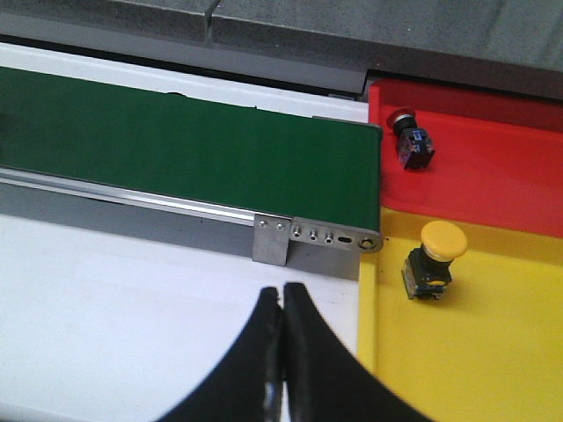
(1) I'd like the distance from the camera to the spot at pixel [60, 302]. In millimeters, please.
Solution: That's 384 millimeters.
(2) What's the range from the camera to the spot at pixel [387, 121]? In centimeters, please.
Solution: Around 56.2 centimeters.
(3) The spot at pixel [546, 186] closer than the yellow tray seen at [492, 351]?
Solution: nope
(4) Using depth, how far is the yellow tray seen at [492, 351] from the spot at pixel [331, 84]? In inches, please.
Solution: Best guess: 16.1 inches.
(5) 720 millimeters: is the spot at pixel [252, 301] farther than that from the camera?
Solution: nope
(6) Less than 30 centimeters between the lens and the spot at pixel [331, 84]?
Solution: nope
